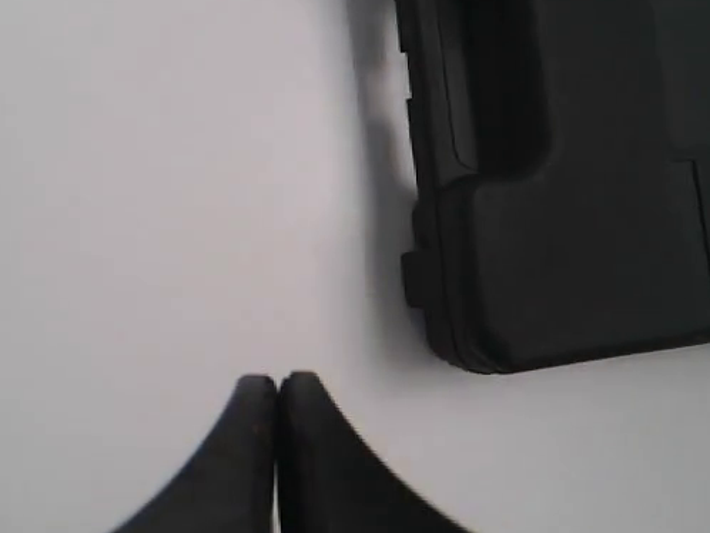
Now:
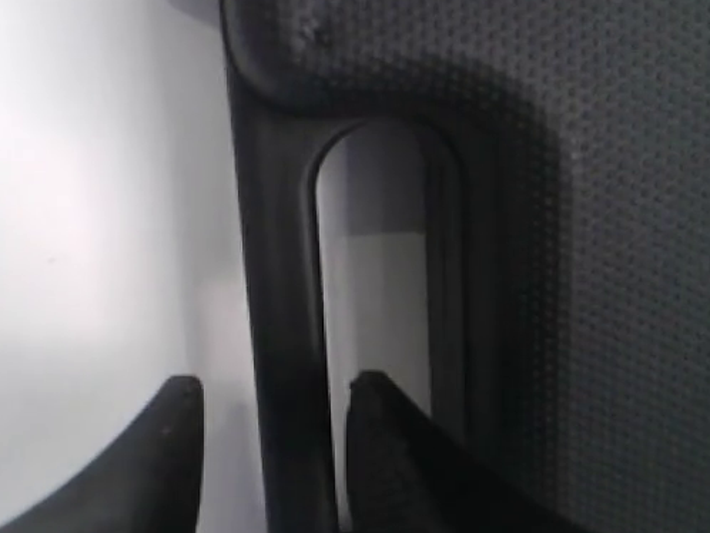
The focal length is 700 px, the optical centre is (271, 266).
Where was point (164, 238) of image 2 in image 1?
[345, 44]
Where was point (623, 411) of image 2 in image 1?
[562, 43]
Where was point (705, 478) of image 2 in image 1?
[596, 71]
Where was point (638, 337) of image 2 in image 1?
[563, 14]
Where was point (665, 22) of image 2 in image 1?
out of view
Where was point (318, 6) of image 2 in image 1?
out of view
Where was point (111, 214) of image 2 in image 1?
[321, 33]
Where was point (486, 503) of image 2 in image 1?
on the gripper
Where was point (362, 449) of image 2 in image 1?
on the gripper
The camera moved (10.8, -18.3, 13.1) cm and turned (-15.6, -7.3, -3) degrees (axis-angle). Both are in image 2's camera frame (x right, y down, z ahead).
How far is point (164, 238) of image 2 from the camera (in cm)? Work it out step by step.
Same point in image 1: (345, 44)
Lens distortion: small
Corrected for the turn = (345, 44) rotated by (15.6, 7.3, 3) degrees = (474, -194)
Disparity in y = -194 − 238 = -432 px
Pixels from centre = -194 − 266 = -460 px
Depth = (focal length × move down − pixels from centre × move ahead) / disparity = (700 × (-18.3) − (-460) × 13.1) / (-432) = (-12810 − (-6026)) / (-432) = -6784 / (-432) = 15.7 cm
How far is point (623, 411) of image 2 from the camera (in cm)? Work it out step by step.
Same point in image 1: (562, 43)
Lens distortion: small
Corrected for the turn = (562, 43) rotated by (15.6, 7.3, 3) degrees = (745, -197)
Disparity in y = -197 − 411 = -608 px
Pixels from centre = -197 − 266 = -463 px
Depth = (focal length × move down − pixels from centre × move ahead) / disparity = (700 × (-18.3) − (-463) × 13.1) / (-608) = (-12810 − (-6065.3)) / (-608) = -6744.7 / (-608) = 11.1 cm
